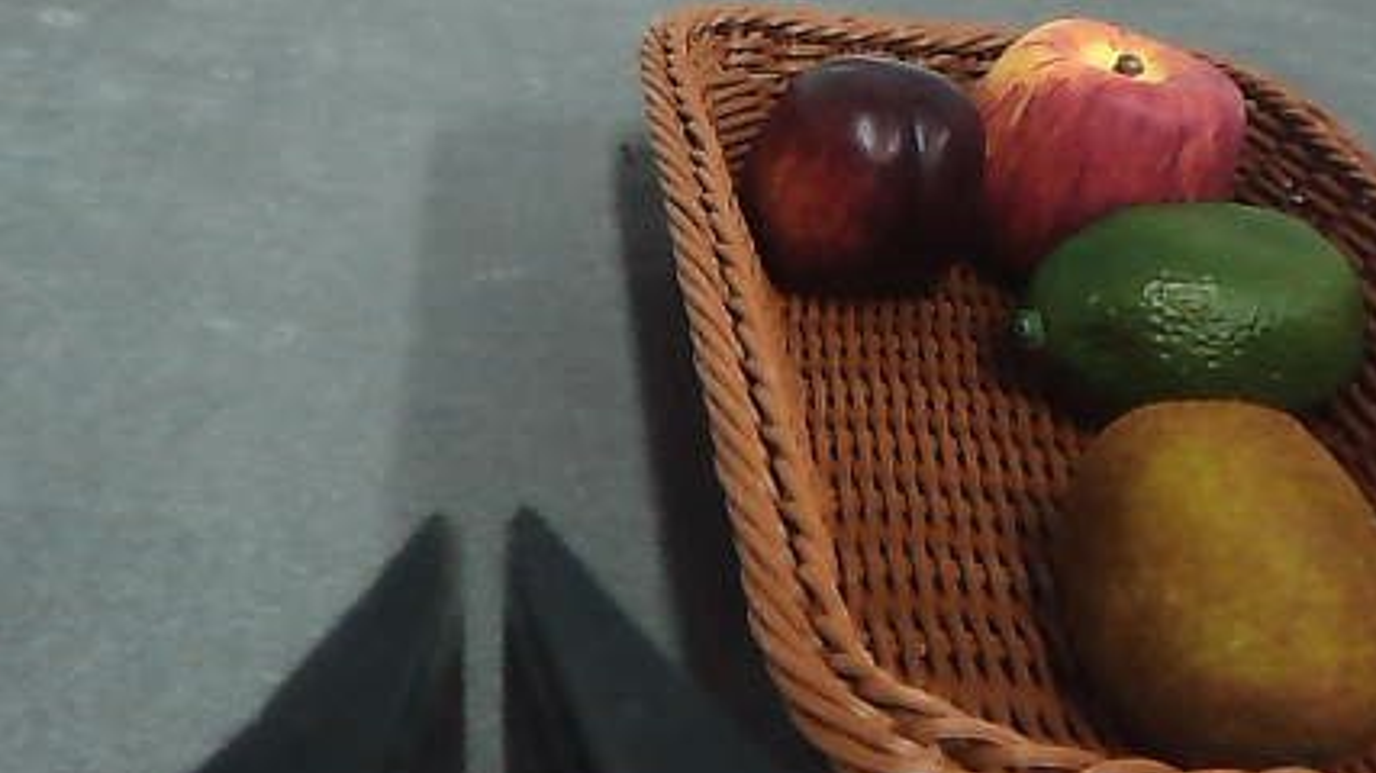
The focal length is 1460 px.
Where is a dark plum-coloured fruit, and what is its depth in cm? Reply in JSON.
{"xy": [868, 172], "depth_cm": 37.5}
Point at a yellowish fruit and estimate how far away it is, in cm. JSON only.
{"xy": [1235, 578], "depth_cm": 26.0}
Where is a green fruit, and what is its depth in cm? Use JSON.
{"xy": [1193, 301], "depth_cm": 33.5}
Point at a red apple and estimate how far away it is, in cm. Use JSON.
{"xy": [1106, 124], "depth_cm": 37.8}
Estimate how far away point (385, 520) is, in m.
0.318
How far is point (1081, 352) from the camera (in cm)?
34.5
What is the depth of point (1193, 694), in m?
0.260
